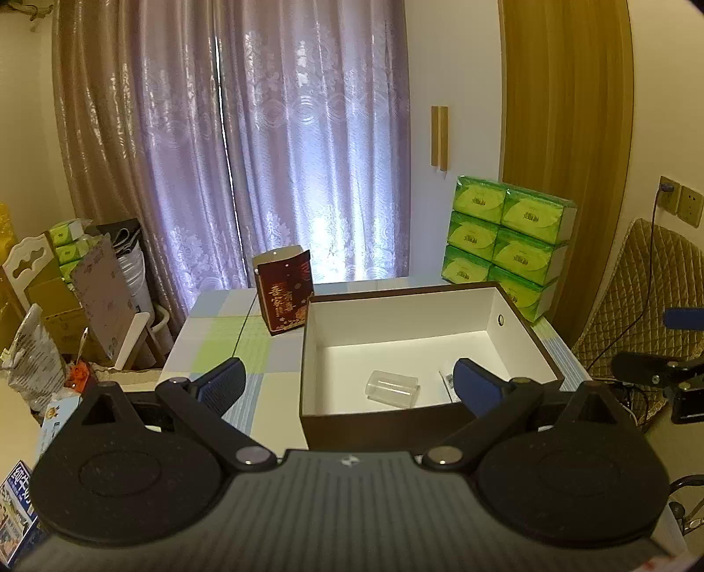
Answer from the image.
Which of the two, the box at (519, 328) or the lilac curtain at (308, 145), is further from the camera? Format: JSON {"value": "lilac curtain"}
At what distance from the camera does pixel (500, 354) appear in mm? Roughly is fine. Format: JSON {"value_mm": 545}
Need depth of pixel (340, 243) from the camera. In mm, please. Roughly is fine. Format: JSON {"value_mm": 1639}
Tell me the distance from the viewpoint to pixel (461, 316). In mm, please. Roughly is fine. Format: JSON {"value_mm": 586}
Which sits in front relative to the camera, pixel (111, 285) or pixel (309, 364)? Format: JSON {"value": "pixel (309, 364)"}
Please tell me whether pixel (455, 266) or pixel (178, 270) is farther from the camera. Format: JSON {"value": "pixel (178, 270)"}
